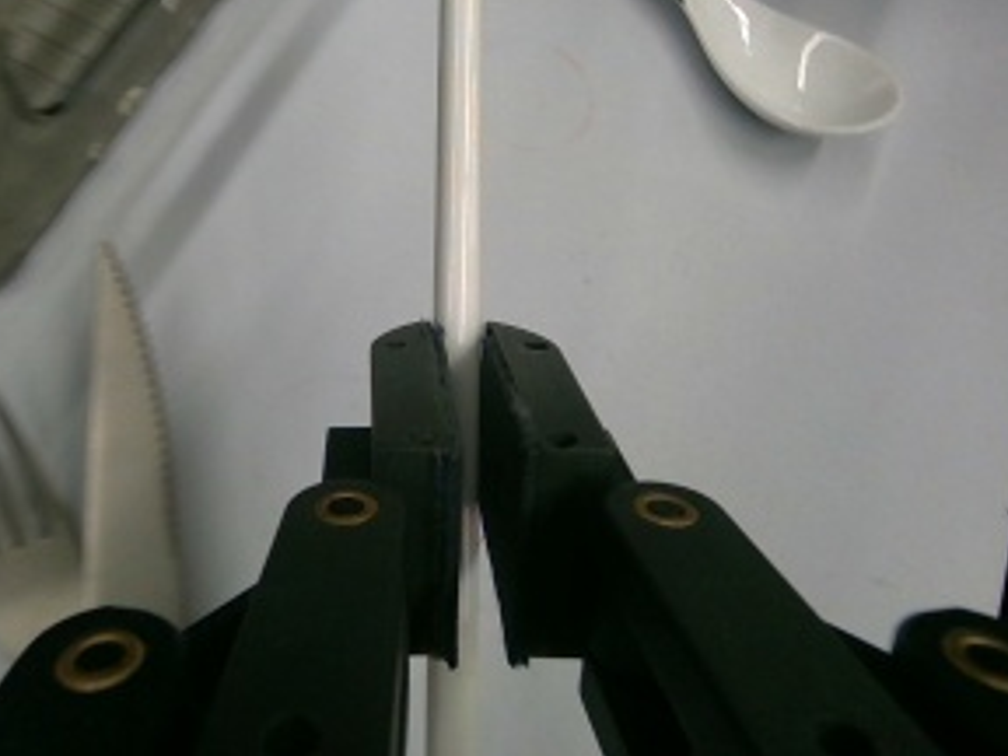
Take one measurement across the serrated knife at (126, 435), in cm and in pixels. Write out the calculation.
Real span ≈ 1.6 cm
Endpoints: (89, 435), (166, 435)
Span in the image = 166 − 89 = 77 px
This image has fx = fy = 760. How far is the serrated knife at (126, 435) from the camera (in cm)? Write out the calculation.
Depth = focal length × real span / span in the image = 760 × 1.6 / 77 = 15.8 cm
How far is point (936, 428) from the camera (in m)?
0.208
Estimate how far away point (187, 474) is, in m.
0.180
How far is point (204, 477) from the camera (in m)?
0.180
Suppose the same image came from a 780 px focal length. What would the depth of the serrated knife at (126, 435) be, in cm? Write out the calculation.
Depth = focal length × real span / span in the image = 780 × 1.6 / 77 = 16.2 cm
